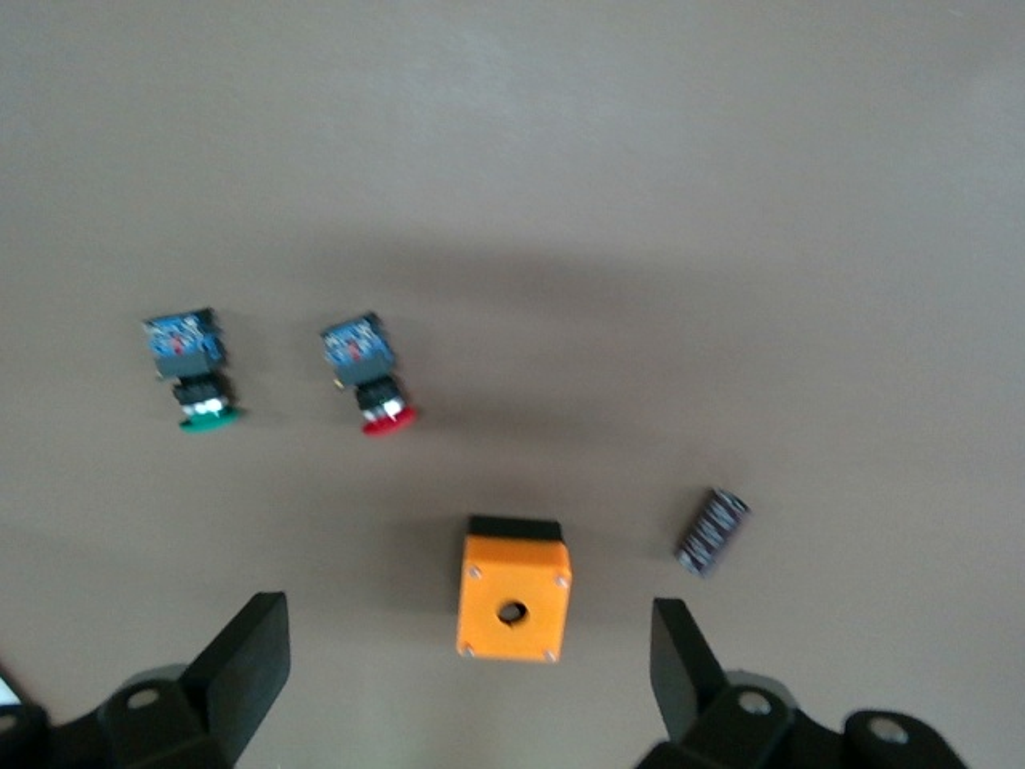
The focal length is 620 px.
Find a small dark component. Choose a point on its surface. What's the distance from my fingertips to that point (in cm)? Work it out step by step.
Where the fingertips would meet: at (475, 612), depth: about 16.4 cm
Small dark component: at (707, 537), depth: about 45.9 cm
Ahead = object depth - fingertip depth = 45.9 - 16.4 = 29.5 cm
Right of the fingertips: about 15.2 cm
Down from the fingertips: about 5.2 cm
Straight-line distance = sqrt(ahead^2 + right^2 + down^2) = sqrt(29.5^2 + 15.2^2 + 5.2^2) = 33.6 cm
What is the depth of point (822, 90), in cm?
37.8
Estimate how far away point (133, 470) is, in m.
0.452
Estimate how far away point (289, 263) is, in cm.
40.6
